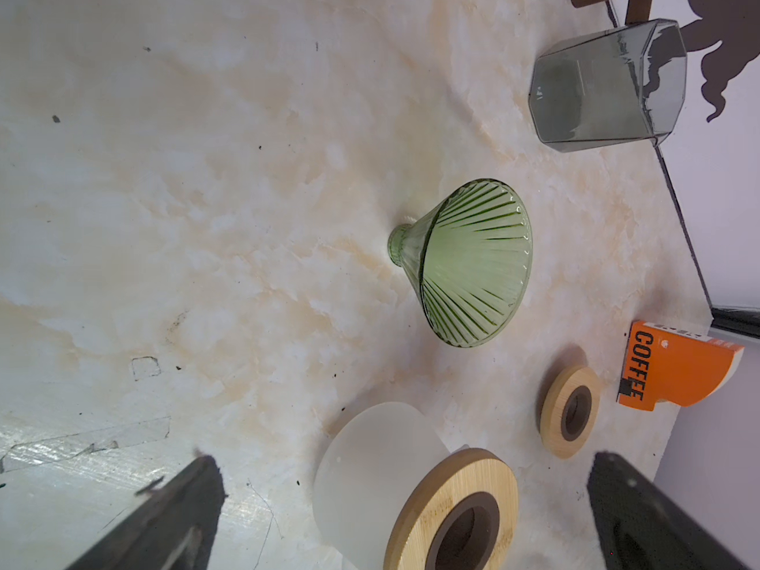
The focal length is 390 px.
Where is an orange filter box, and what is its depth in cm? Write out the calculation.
Pixel: (680, 365)
Edges: (672, 402), (688, 332)
Span in pixels = sqrt((688 - 672)^2 + (402 - 332)^2) = 72 px
Real span: about 8.9 cm
Depth = focal length * real span / span in pixels = 390 * 8.9 / 72 = 48.2 cm
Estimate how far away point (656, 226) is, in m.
0.55
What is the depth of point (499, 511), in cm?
24.5
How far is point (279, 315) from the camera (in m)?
0.24
